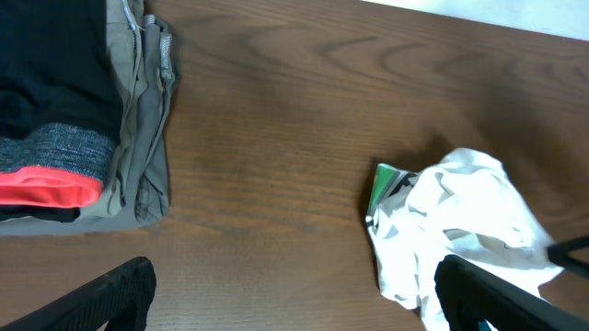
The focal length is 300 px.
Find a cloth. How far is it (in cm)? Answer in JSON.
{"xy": [448, 210], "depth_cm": 33.5}
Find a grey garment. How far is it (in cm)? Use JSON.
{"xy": [145, 196], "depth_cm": 30.4}
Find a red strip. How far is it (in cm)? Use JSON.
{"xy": [40, 187], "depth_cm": 23.2}
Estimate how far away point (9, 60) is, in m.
0.253
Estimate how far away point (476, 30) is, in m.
0.515
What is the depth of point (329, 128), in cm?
39.9
